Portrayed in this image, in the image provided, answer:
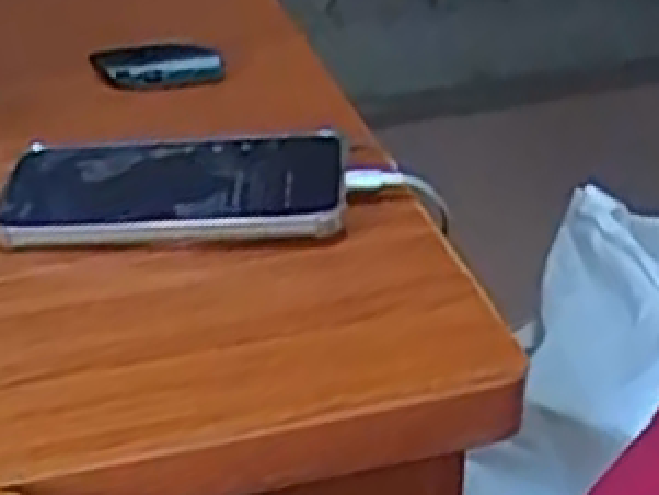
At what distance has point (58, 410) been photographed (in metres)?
0.489

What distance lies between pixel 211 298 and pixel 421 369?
101 millimetres

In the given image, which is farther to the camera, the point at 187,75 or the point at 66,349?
the point at 187,75

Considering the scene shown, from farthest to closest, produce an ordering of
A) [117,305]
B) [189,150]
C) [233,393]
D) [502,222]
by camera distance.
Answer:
[502,222], [189,150], [117,305], [233,393]

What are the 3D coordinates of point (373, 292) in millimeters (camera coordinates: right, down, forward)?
(19, 19, 548)

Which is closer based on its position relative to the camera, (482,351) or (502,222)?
(482,351)

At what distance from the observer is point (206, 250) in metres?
0.571

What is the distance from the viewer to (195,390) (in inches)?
19.52

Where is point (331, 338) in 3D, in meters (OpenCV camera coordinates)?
(0.001, 0.038, 0.523)

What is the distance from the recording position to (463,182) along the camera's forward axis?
5.901ft

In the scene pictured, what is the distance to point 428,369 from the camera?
1.659 feet

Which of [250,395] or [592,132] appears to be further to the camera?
[592,132]

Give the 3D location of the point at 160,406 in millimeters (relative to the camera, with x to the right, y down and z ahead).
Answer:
(-66, 62, 489)

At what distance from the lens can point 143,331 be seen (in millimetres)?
532

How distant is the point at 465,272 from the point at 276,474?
130 millimetres

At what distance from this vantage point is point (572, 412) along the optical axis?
690 millimetres

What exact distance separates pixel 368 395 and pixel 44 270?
169mm

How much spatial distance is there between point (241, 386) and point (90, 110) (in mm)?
260

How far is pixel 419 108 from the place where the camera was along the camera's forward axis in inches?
77.70

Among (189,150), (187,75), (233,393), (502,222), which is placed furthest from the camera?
(502,222)

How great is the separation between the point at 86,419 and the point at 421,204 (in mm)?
200

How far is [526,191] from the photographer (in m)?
1.845

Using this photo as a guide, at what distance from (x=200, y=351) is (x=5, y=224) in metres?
0.121
